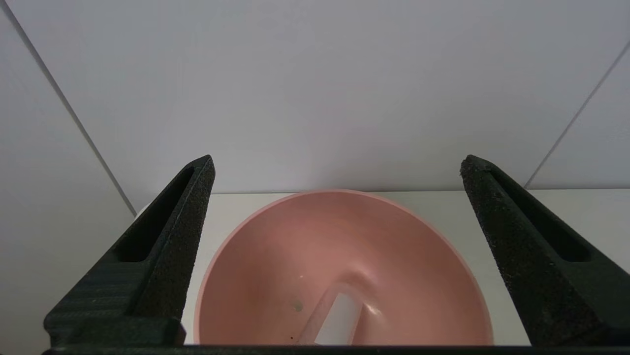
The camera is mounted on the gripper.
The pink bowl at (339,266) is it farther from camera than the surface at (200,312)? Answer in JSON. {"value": true}
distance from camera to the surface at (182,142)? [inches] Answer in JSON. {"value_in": 10.4}
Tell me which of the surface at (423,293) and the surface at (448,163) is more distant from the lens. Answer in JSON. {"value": "surface at (448,163)"}
